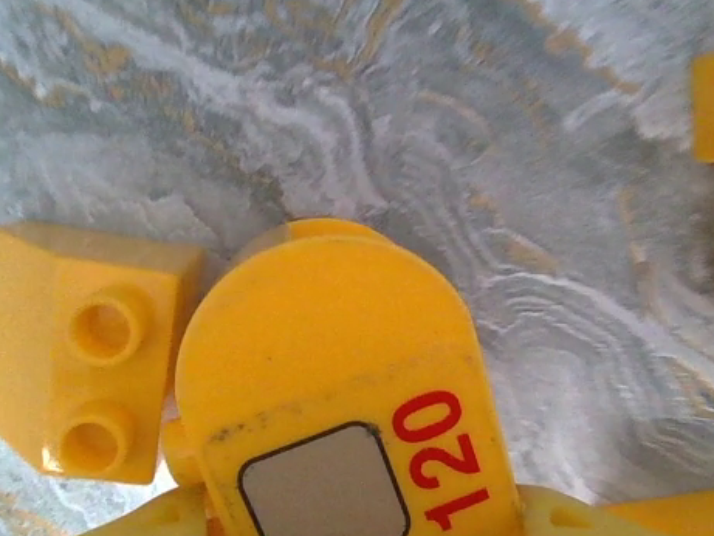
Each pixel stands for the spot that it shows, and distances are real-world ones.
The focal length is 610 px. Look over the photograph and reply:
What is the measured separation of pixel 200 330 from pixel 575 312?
77mm

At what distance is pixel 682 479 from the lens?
0.423 ft

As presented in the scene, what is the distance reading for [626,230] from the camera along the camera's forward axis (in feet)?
0.39

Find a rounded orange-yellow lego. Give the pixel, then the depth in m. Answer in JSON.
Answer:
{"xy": [332, 423], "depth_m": 0.076}

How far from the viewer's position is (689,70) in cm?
11.5

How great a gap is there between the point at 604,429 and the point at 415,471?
0.215 feet

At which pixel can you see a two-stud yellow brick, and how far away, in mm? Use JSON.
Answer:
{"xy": [84, 353], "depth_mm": 82}

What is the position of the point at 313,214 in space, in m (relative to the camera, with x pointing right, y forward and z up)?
(-0.008, 0.111, 0.010)

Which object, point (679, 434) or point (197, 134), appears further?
point (679, 434)

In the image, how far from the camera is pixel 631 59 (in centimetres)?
11.3

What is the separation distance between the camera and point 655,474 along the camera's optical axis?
0.13 m

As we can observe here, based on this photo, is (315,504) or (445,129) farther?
(445,129)

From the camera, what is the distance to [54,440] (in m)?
0.08

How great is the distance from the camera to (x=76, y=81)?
103 millimetres

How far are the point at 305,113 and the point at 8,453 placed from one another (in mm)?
84

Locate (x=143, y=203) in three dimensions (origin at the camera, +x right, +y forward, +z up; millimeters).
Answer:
(-38, 107, 11)

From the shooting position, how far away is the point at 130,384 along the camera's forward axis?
85mm

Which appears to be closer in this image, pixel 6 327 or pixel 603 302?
pixel 6 327
